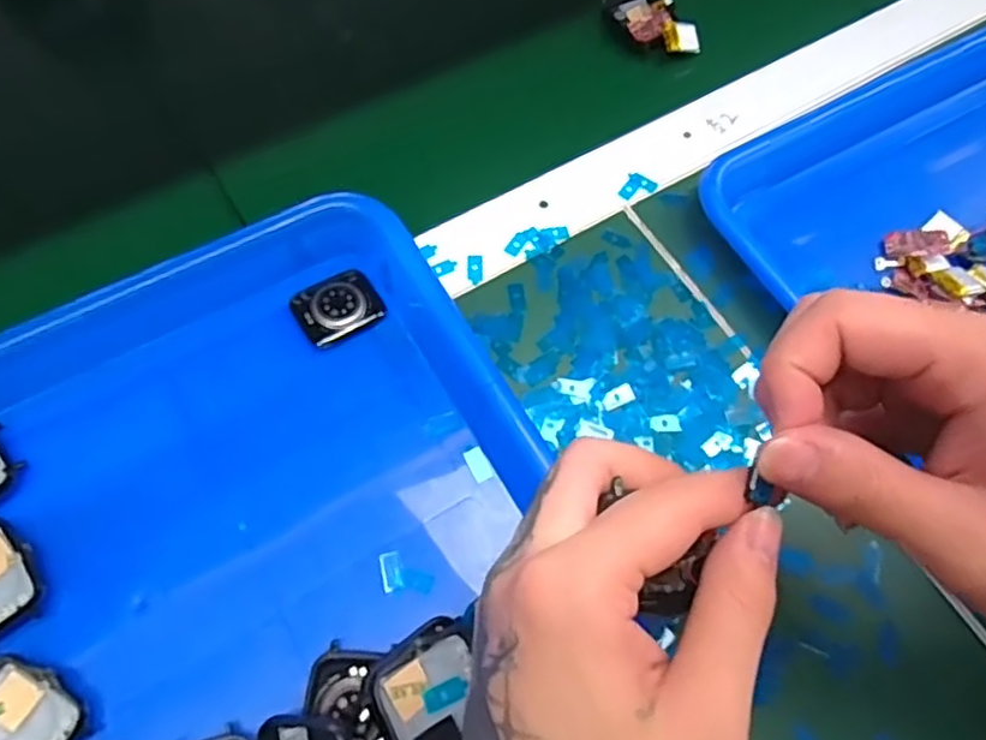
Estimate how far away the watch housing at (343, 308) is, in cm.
34.6
